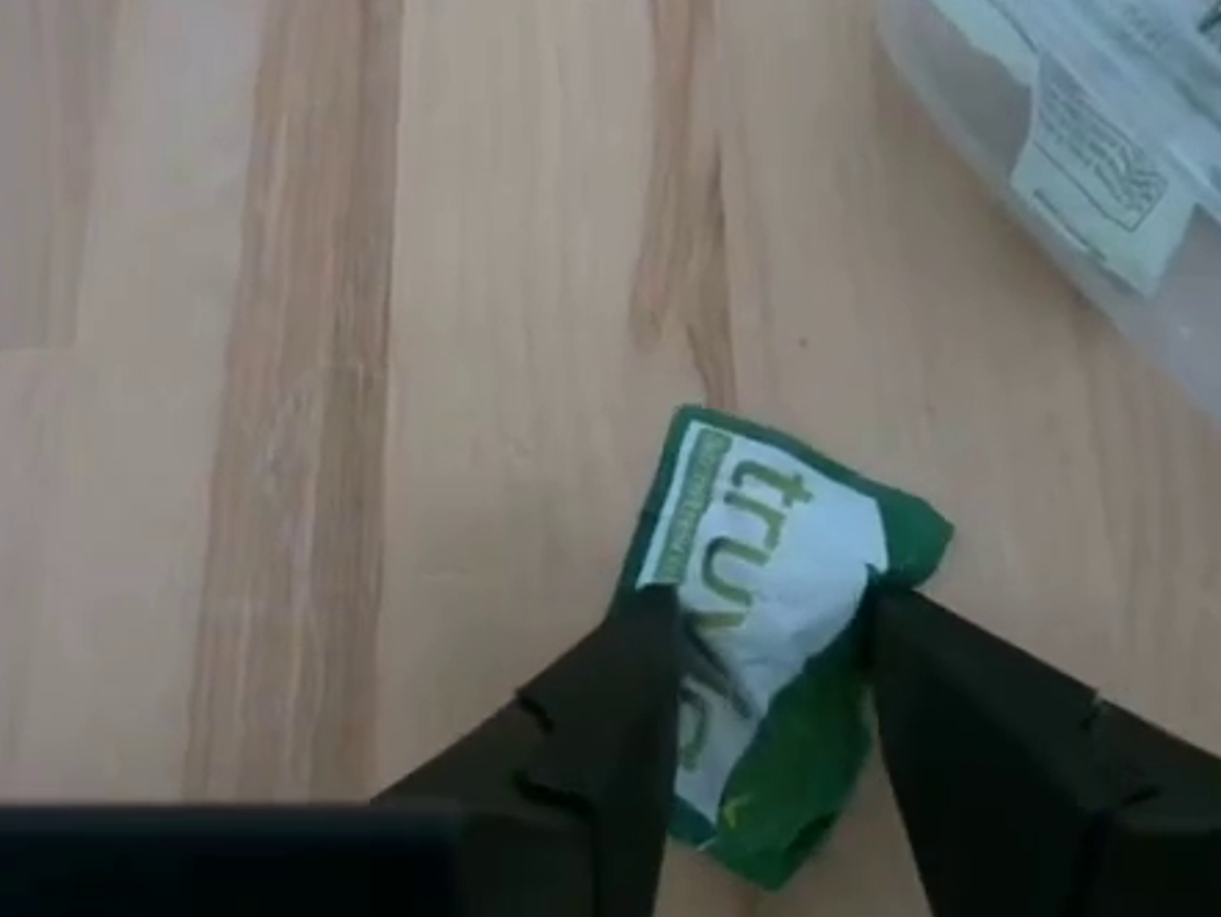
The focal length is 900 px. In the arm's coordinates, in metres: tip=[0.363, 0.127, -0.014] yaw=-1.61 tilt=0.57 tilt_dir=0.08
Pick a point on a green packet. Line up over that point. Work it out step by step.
Green packet: at (774, 534)
Where the gripper would land: (770, 621)
Offset right in the image ≈ 0.001 m
Offset up in the image ≈ 0.010 m
Image right, in the arm's axes = (cos(yaw), sin(yaw)) = (cos(-1.61), sin(-1.61)) = (-0.039, -0.999)
Image up, in the arm's axes = (-sin(yaw), cos(yaw)) = (0.999, -0.039)
Move = offset right × image right + offset up × image up = 0.001 × (-0.039, -0.999) + 0.010 × (0.999, -0.039) = (0.010, -0.001) m
Goal = tip + move = (0.363, 0.127) + (0.010, -0.001) = (0.373, 0.126) m
Length of the move = √(0.010² + (-0.001)²) = 0.010 m
Lined up already (within 0.02 m)? 0.010 < 0.02, so yes
